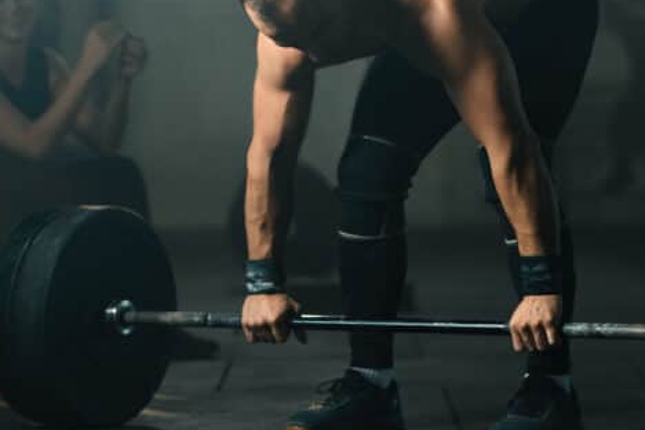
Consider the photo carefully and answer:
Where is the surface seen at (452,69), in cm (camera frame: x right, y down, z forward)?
(20, -22, 250)

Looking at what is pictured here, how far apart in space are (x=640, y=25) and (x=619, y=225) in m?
1.03

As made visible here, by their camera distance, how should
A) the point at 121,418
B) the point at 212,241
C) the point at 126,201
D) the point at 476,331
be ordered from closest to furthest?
the point at 476,331 → the point at 121,418 → the point at 126,201 → the point at 212,241

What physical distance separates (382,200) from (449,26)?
0.49 m

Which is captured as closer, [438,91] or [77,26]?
[438,91]

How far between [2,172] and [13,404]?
115cm

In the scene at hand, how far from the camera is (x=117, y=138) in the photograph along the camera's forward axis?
3882 millimetres

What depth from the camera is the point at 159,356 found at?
310 centimetres

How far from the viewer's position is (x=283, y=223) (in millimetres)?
2804

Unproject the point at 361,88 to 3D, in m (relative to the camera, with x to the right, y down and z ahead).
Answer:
(0.07, -0.23, 2.95)

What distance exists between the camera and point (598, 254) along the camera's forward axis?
7019mm

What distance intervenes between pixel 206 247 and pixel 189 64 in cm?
122

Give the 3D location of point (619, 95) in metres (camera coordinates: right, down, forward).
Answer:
(1.52, -0.61, 8.25)

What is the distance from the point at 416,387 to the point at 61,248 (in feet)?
3.27

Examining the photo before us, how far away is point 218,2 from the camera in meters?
8.36

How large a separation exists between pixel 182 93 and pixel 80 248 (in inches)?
218

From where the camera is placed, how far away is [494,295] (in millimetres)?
5502

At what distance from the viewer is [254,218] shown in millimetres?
2792

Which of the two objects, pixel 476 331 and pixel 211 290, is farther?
pixel 211 290

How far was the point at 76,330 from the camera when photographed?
287cm

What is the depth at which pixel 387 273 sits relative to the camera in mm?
2923

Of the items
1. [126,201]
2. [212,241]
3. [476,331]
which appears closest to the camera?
[476,331]

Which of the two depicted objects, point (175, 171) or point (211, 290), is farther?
point (175, 171)
